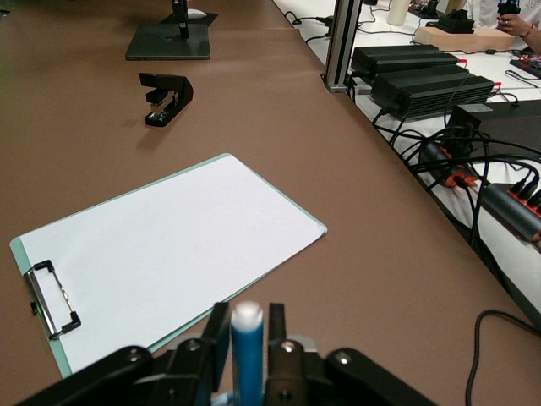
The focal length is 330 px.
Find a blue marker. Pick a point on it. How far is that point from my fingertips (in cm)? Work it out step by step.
Where the fingertips would meet: at (250, 323), depth ≈ 16.4 cm
Blue marker: at (248, 354), depth ≈ 14.3 cm
Forward = object depth − fingertip depth = 14.3 − 16.4 = -2.1 cm
Right of the fingertips ≈ 0.0 cm
Down from the fingertips ≈ 0.6 cm
Straight-line distance = √(forward² + right² + down²) = √((-2.1)² + 0.0² + 0.6²) = 2.2 cm
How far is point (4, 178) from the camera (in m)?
0.456
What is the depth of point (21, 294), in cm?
32.5
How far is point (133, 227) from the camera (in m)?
0.398
